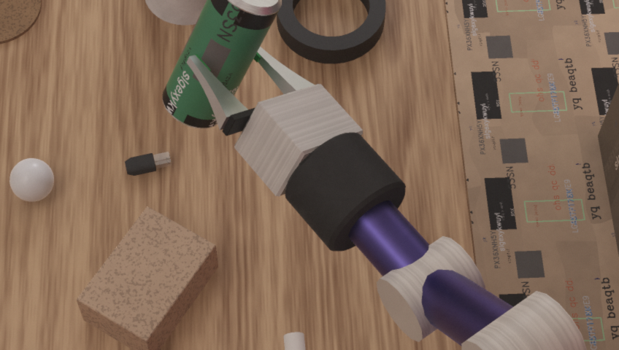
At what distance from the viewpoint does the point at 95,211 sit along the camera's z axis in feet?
4.024

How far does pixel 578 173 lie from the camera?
2026mm

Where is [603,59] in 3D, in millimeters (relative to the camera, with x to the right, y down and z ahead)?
(469, -185, 2127)

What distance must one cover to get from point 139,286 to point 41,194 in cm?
14.2

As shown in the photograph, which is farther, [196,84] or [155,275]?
[155,275]

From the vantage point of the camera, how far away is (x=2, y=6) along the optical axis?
133.1cm

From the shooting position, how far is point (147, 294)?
113.6 centimetres

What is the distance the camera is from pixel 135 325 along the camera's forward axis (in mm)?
1122

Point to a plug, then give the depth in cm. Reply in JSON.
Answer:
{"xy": [147, 163], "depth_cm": 123.6}

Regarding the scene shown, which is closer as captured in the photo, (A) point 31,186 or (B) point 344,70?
(A) point 31,186

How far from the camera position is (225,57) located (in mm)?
1030

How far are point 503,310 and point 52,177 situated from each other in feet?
1.669

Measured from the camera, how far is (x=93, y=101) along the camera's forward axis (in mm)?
1284

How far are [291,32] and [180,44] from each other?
0.368ft

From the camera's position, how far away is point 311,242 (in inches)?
47.80

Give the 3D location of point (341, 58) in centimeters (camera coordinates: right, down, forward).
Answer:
(3.1, -11.4, 130.1)

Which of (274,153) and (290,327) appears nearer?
(274,153)

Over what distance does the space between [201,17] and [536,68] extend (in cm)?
117.4
